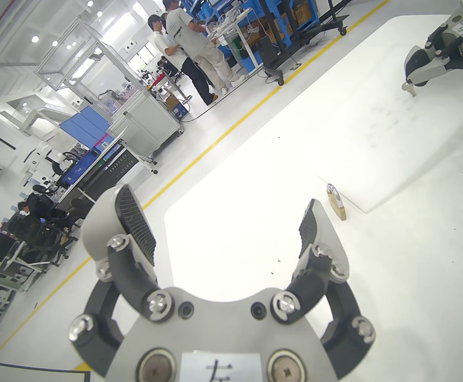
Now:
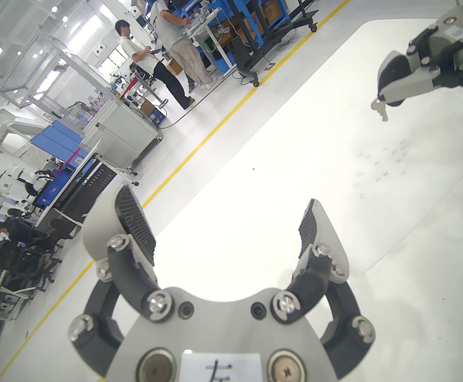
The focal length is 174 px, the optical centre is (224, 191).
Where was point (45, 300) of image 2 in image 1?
[57, 275]
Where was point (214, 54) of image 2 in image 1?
[241, 52]
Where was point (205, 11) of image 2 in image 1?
[237, 11]
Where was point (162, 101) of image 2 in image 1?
[186, 97]
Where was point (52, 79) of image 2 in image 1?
[86, 67]
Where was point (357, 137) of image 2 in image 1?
[379, 106]
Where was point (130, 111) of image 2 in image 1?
[157, 103]
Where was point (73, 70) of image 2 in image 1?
[108, 59]
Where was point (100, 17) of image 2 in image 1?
[132, 14]
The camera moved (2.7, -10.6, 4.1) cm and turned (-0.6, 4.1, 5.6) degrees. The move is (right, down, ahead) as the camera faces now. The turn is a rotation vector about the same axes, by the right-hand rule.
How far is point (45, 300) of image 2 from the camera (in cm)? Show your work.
In image 1: (57, 275)
Lens distortion: too large to triangulate
Estimated depth: about 278.3 cm
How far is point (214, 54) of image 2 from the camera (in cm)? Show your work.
In image 1: (241, 52)
Lens distortion: too large to triangulate
Estimated depth: about 298.0 cm
